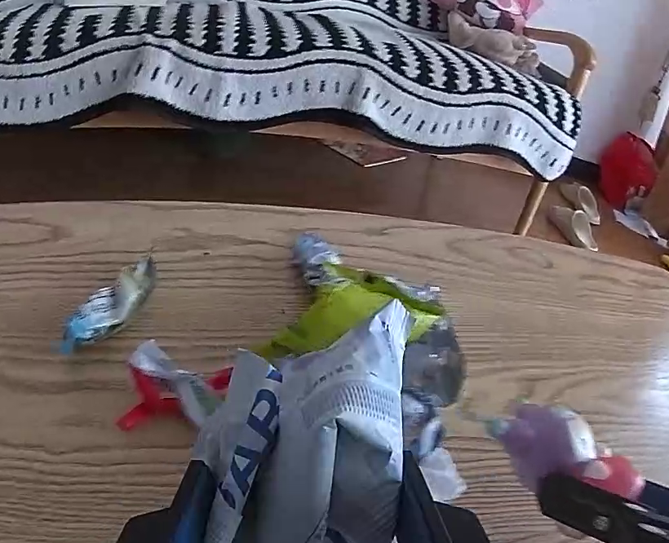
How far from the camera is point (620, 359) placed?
1.218 ft

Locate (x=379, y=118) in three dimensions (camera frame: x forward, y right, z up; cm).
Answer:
(101.7, 9.7, 32.2)

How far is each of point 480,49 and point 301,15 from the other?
1.703 feet

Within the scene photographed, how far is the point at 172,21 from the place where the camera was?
0.870 m

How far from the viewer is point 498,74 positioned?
1084 millimetres

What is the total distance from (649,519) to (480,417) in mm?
158

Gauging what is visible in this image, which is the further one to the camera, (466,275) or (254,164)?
(254,164)

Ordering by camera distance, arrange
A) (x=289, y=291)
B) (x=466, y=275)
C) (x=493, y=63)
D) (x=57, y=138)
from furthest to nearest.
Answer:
(x=57, y=138)
(x=493, y=63)
(x=466, y=275)
(x=289, y=291)

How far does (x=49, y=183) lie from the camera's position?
3.871ft

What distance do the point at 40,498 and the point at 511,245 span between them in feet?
1.433

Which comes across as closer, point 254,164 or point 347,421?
point 347,421

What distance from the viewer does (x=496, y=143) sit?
111.6cm

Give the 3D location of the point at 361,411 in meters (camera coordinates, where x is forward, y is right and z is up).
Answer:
(0.096, 0.005, -0.027)

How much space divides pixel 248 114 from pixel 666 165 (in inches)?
77.57

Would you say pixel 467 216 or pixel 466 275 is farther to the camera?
pixel 467 216

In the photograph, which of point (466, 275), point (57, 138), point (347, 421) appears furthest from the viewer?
point (57, 138)

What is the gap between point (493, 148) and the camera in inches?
44.28

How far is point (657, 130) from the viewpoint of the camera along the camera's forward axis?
206.9 centimetres

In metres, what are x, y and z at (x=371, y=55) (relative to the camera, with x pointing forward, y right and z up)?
(0.966, 0.082, 0.449)

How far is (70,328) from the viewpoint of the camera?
23.5cm

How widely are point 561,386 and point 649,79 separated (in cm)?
238.6

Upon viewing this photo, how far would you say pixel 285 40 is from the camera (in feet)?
3.034

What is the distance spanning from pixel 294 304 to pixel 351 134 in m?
0.807
